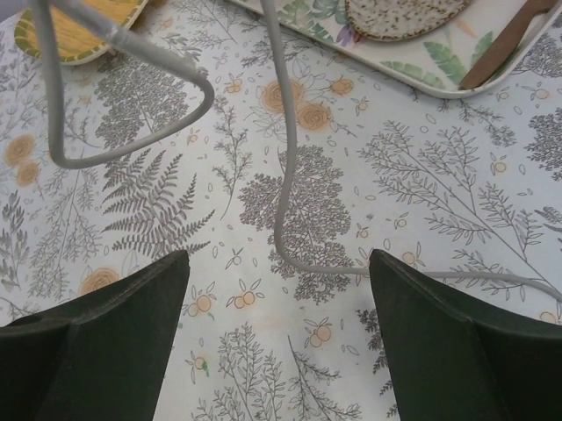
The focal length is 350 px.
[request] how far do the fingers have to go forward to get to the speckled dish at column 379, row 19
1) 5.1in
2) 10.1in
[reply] 2
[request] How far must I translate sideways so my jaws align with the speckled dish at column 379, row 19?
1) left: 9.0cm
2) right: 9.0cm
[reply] 2
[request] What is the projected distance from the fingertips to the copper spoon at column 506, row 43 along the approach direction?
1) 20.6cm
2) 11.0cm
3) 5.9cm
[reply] 1
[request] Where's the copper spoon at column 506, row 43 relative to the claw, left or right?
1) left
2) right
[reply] 2
